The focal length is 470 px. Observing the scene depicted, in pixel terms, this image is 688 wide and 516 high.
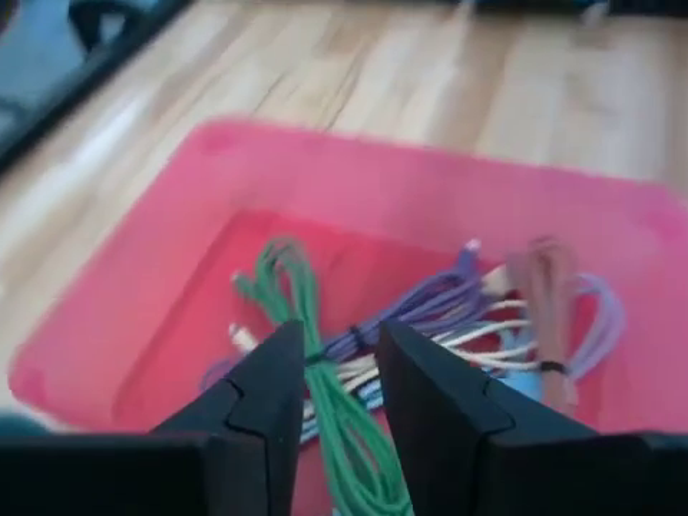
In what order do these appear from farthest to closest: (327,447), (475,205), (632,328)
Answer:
1. (475,205)
2. (632,328)
3. (327,447)

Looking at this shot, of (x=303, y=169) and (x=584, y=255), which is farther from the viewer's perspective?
(x=303, y=169)

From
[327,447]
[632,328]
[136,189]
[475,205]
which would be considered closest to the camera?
[327,447]

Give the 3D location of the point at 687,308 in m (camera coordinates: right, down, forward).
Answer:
(0.144, 0.022, 0.208)

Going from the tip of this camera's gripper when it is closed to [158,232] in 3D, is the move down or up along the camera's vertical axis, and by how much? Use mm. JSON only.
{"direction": "up", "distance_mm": 35}

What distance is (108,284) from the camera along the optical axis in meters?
0.23

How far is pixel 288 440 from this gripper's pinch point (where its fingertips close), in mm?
36

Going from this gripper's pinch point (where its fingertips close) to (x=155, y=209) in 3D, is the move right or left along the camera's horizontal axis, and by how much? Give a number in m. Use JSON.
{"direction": "left", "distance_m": 0.106}

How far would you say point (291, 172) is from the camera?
0.977 ft

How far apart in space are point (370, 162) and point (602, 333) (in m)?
0.15

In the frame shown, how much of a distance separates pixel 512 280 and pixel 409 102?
19.3 centimetres

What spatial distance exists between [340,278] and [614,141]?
223 millimetres

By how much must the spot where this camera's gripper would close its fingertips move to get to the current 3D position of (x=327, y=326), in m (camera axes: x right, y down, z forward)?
(-0.010, 0.019, 0.157)

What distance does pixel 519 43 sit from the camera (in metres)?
0.43

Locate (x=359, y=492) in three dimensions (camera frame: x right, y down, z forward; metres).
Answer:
(0.006, 0.102, 0.202)

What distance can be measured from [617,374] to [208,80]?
15.64 inches

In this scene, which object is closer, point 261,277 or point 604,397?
point 604,397

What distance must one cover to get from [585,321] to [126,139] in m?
0.37

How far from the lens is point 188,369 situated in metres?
0.26

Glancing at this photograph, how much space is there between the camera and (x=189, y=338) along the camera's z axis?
0.27 metres

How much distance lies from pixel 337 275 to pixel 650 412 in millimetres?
166

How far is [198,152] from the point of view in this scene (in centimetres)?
28.0

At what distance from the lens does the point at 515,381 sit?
0.23 metres

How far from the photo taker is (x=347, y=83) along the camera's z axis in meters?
0.41

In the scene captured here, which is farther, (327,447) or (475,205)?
(475,205)

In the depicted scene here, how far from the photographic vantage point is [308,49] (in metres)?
0.45

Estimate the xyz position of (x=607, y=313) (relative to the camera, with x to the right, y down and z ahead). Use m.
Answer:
(0.134, 0.028, 0.250)
